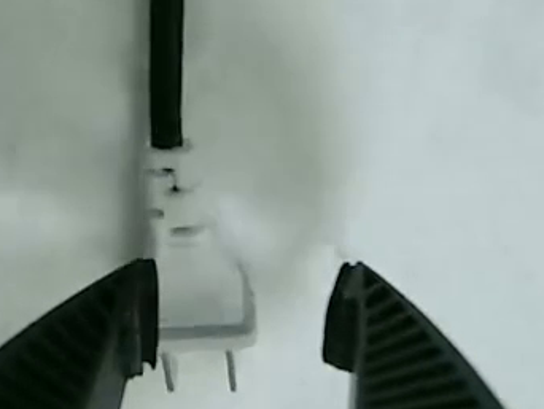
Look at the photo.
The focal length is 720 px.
Which one's nearer, the white two-prong plug at (198, 292) or the spot at pixel (260, 80)?
the spot at pixel (260, 80)
What's nearer the camera in this picture, the spot at pixel (474, 319) or the spot at pixel (120, 50)?
the spot at pixel (120, 50)
Taking 76 mm as the threshold, is the spot at pixel (13, 81) beyond it from the camera?
yes
Distance of the spot at pixel (13, 81) relative to the white two-prong plug at (198, 292)?
about 54 mm
distance from camera to the spot at pixel (442, 66)?
about 122 mm
